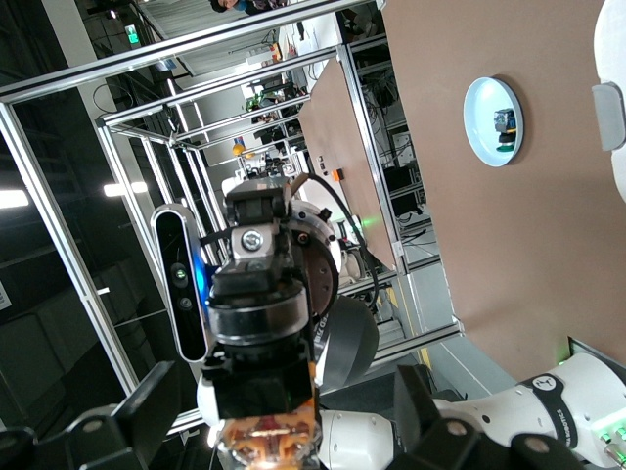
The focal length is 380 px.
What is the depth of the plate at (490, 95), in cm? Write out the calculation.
Actual size ≈ 17.7 cm
Edges: (493, 78), (493, 165)
Size in the image = 165 − 78 = 87 px
Depth = focal length × actual size / size in the image = 380 × 17.7 / 87 = 77.3 cm
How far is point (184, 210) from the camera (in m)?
0.308
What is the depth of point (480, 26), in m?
0.738
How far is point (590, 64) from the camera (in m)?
0.534
